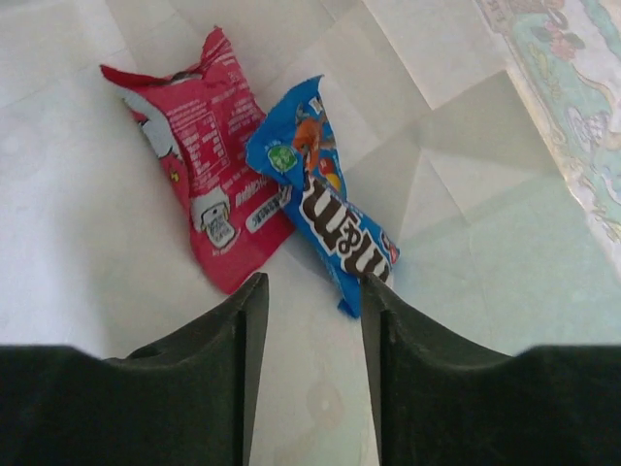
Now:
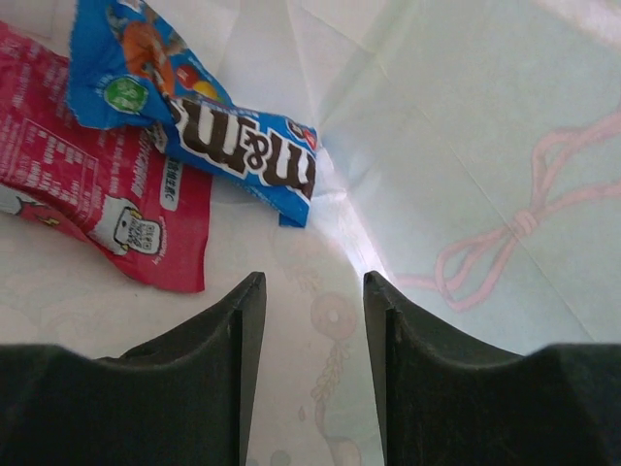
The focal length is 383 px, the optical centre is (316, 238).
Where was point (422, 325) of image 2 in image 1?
on the gripper
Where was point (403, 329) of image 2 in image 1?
on the gripper
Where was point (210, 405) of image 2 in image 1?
on the gripper
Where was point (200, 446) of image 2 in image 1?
on the gripper
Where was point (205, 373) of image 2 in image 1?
on the gripper
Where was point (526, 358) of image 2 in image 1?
on the gripper
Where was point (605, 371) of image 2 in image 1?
on the gripper
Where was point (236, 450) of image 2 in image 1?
on the gripper
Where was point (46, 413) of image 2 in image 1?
on the gripper
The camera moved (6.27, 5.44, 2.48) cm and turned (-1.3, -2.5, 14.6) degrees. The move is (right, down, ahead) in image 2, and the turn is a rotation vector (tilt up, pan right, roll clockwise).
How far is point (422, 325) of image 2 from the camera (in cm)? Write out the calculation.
In image 1: it moves with the camera, so can't triangulate
Estimated depth ≈ 9.1 cm
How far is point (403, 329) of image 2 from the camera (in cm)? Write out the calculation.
In image 1: it moves with the camera, so can't triangulate
Estimated depth ≈ 8.9 cm
